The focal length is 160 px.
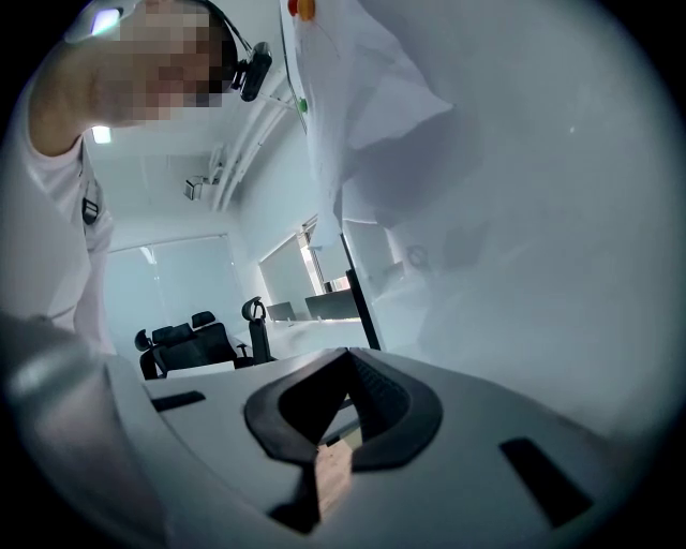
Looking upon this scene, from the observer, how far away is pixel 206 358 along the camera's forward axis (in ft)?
4.713

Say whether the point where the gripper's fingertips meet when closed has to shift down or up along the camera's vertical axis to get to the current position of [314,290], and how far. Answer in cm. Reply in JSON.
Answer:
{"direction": "down", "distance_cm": 14.8}

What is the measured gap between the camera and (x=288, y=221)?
167.5 cm

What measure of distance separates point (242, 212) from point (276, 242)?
3.378 ft

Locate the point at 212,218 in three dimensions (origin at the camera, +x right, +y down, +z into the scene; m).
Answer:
(-2.081, -0.837, 2.030)

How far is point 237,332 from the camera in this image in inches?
79.22

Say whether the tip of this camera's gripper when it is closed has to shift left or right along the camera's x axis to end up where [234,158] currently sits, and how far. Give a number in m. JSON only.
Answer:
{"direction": "left", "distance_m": 1.252}

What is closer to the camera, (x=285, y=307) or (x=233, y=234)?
(x=285, y=307)

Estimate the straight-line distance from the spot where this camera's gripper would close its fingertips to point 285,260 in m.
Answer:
2.001

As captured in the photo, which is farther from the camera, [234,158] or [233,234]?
[233,234]

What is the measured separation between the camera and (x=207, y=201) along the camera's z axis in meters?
1.973

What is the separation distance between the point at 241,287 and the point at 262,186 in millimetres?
1498

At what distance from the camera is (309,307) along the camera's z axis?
1529mm

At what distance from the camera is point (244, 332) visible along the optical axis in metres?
1.926

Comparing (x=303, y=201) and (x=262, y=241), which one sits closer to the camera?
(x=303, y=201)

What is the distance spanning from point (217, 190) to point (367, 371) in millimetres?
2679

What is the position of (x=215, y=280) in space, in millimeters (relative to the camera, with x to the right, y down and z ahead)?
(-1877, 120, 1959)

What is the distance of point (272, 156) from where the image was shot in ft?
5.176

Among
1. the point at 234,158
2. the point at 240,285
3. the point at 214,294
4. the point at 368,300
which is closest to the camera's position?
the point at 368,300

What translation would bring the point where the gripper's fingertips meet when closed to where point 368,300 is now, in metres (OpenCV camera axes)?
(0.043, -0.004, 0.164)

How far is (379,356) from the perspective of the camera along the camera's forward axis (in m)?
0.091

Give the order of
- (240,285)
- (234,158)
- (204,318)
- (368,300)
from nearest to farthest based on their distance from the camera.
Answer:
(368,300), (234,158), (204,318), (240,285)

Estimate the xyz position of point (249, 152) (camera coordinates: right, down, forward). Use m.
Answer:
(-1.077, -1.318, 1.391)

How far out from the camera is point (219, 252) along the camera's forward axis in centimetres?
205.4

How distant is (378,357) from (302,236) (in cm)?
174.1

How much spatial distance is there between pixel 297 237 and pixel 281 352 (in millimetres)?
1190

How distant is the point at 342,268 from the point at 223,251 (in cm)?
193.6
